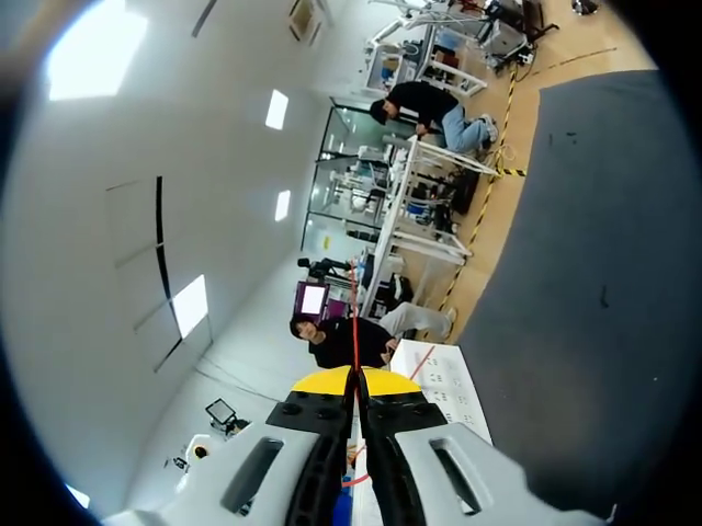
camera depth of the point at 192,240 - 2.0 m
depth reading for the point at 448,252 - 1.9 m
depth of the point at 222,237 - 2.6 m
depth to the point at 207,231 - 2.3 m
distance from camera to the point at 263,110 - 2.4 m
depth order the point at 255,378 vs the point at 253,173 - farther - the point at 253,173
